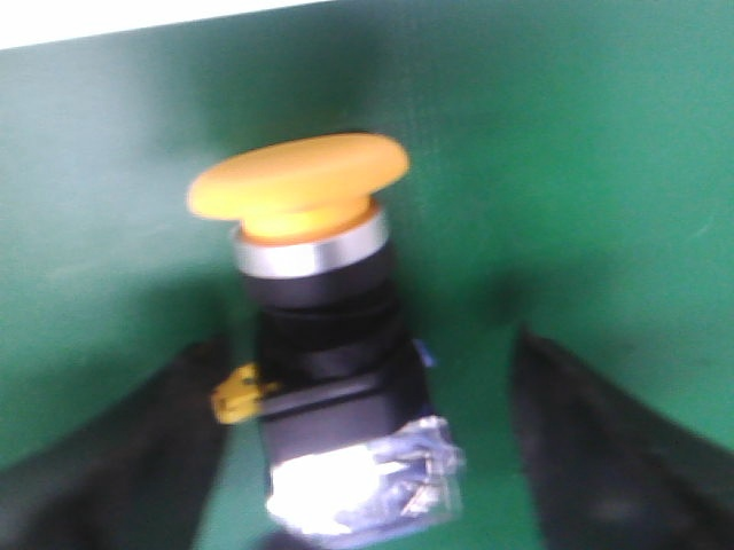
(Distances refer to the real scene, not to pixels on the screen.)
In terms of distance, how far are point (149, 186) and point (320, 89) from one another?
0.121ft

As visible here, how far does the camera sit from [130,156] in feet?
0.346

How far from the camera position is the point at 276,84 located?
0.345 feet

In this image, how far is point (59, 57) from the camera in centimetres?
10.0

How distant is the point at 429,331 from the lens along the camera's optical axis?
0.122 m

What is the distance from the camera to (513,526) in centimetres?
8.7

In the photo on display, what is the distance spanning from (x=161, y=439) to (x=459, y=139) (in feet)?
0.246

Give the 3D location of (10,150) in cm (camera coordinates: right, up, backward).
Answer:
(-6.4, 1.8, -10.3)

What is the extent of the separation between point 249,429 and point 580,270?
7.6cm

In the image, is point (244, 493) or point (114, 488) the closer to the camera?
point (114, 488)

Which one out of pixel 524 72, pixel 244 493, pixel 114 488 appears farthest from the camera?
pixel 524 72

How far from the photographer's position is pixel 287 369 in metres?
0.099

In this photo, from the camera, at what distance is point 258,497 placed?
0.320 ft

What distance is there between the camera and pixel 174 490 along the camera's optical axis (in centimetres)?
6.1

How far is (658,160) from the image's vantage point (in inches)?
4.63

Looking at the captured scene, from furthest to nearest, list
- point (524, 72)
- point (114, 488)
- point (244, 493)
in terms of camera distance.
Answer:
point (524, 72)
point (244, 493)
point (114, 488)

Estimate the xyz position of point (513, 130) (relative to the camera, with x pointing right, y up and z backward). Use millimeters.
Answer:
(29, 24, -112)

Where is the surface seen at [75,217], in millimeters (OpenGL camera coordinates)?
(-55, 7, -107)

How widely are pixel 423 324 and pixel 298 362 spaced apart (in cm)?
3.4

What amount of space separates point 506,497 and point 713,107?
0.087 m

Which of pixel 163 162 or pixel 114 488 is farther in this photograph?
pixel 163 162

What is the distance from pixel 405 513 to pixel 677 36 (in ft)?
0.347
